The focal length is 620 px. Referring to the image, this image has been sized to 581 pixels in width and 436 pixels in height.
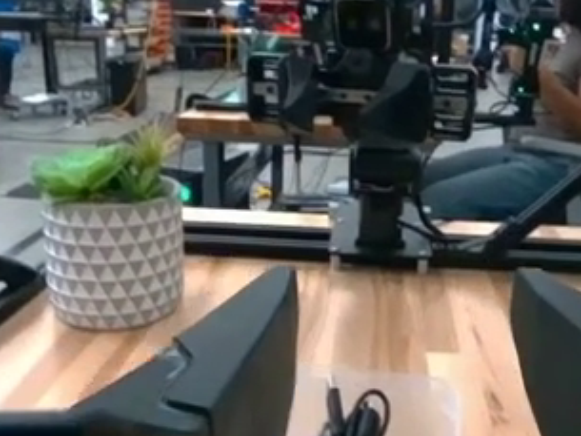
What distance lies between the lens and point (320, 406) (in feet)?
1.410

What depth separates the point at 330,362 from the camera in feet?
1.830

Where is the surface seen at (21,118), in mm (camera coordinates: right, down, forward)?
(-2221, -837, 5403)

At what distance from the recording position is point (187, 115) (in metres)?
1.797

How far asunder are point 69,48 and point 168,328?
5225 millimetres

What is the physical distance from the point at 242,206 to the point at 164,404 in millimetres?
2348

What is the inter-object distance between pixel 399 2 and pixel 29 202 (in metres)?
3.353

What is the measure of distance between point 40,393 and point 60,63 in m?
5.314

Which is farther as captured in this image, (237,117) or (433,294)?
(237,117)

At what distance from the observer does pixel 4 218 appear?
3.325 metres

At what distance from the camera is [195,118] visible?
177.3 cm

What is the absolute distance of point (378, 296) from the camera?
2.224ft

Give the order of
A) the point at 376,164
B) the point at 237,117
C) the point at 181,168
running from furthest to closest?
the point at 181,168 > the point at 237,117 > the point at 376,164

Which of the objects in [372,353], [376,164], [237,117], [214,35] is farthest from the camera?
[214,35]

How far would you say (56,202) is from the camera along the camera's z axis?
23.15 inches

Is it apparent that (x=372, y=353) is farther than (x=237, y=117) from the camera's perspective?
No

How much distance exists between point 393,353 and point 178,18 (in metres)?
4.940

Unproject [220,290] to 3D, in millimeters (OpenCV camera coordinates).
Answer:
(-75, 79, 698)

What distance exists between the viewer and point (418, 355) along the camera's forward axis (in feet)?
1.865

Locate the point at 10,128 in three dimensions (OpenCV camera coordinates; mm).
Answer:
(-2163, -707, 5059)

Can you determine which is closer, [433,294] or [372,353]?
[372,353]

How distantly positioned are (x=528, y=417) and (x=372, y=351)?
15.3cm

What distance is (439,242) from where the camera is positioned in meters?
0.757
